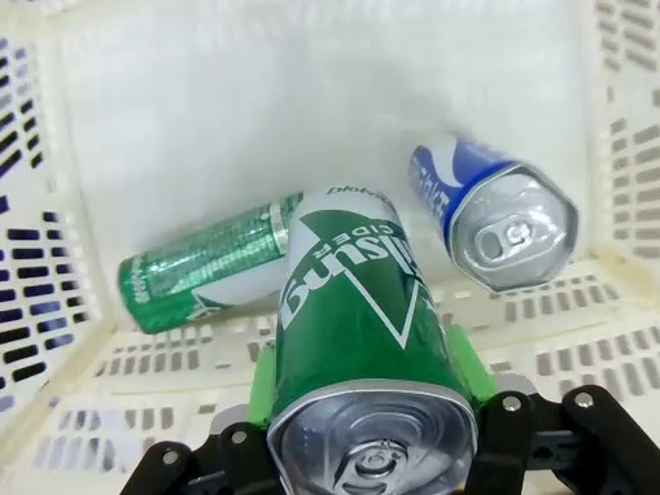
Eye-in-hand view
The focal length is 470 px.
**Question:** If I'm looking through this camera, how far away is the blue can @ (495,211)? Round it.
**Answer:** Roughly 17 cm.

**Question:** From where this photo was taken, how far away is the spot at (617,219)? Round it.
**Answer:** 27 cm or so.

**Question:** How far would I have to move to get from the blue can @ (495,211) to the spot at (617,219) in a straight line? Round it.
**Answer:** It's about 16 cm.

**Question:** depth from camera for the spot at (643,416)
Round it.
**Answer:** The depth is 15 cm.

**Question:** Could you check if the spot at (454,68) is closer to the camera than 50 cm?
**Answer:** yep

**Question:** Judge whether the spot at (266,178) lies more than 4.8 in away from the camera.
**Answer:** yep

